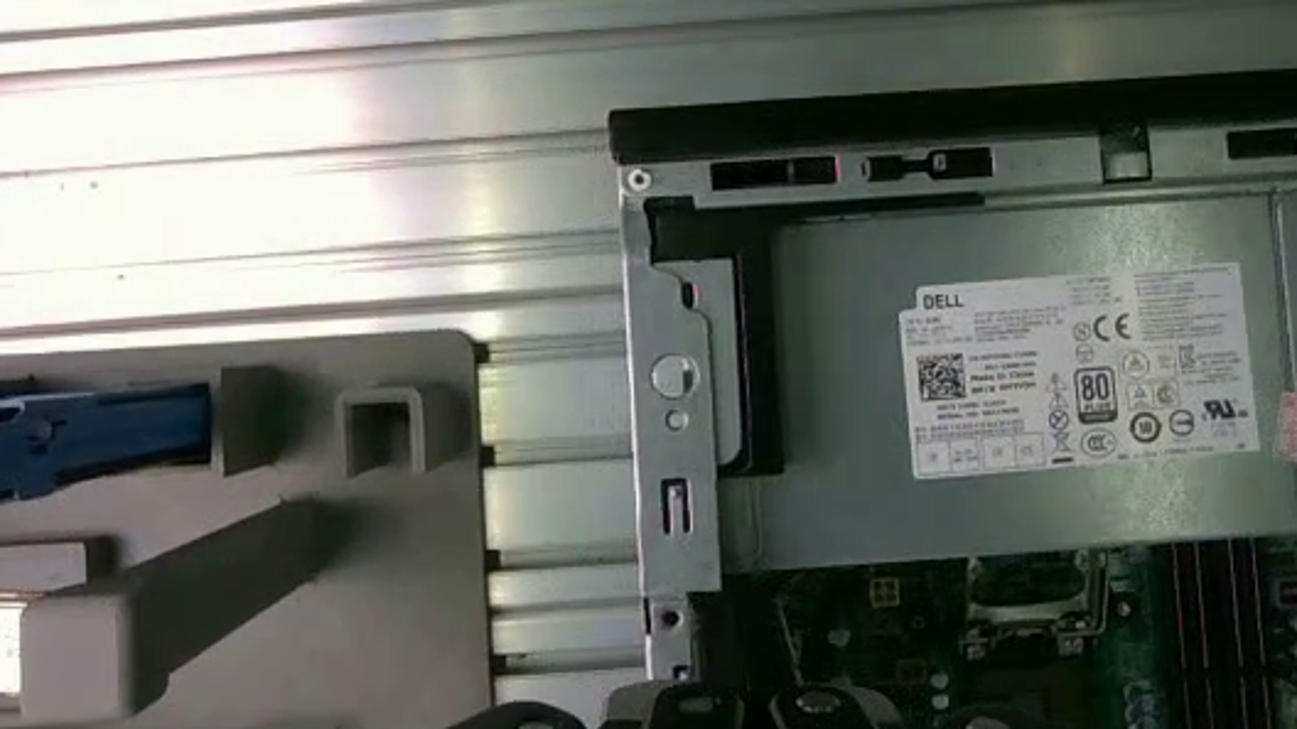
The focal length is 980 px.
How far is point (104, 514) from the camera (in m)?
0.364
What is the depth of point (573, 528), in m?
0.370
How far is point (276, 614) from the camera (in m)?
0.364
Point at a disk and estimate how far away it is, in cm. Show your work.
Position in the image: (72, 435)
Edges: (52, 393), (67, 485)
Size in the image = sqrt((67 - 52)^2 + (485 - 393)^2) = 93 px
Real size ≈ 2.5 cm
Distance = focal length * real size / size in the image = 980 * 2.5 / 93 = 26.3 cm
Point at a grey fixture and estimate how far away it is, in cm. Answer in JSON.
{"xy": [256, 602], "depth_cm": 31.4}
